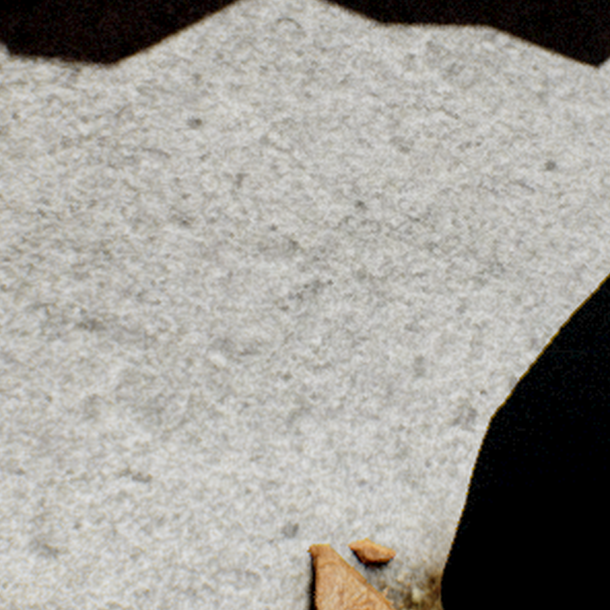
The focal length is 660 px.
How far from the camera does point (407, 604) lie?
7.21 meters

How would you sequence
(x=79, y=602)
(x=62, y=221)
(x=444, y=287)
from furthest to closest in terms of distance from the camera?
(x=444, y=287) > (x=62, y=221) > (x=79, y=602)

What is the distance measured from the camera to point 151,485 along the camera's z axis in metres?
7.16

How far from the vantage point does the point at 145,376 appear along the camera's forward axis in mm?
7448

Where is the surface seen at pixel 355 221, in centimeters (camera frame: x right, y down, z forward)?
(67, -109, 827)

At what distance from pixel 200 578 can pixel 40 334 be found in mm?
3002

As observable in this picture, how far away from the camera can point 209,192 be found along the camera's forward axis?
26.2ft

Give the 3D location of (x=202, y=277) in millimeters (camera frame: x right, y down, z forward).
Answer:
(-1129, -365, 7788)

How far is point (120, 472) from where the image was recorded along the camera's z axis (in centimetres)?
718

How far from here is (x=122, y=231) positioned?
25.5ft

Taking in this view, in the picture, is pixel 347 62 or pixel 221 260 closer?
pixel 221 260

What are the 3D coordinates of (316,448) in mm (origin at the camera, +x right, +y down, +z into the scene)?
(173, 1525, 7516)

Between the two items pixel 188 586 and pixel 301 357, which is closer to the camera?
pixel 188 586

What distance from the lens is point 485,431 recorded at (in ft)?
26.3

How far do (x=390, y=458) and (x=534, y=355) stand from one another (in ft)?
7.81

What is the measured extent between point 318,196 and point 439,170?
1804mm

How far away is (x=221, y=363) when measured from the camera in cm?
760

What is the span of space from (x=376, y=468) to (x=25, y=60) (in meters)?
6.32

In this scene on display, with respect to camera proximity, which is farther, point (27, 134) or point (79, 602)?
point (27, 134)

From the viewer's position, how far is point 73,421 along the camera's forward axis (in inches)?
285

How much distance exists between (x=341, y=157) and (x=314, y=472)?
385 cm

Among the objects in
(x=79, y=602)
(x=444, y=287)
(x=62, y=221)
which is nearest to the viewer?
(x=79, y=602)

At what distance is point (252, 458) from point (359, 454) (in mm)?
1187
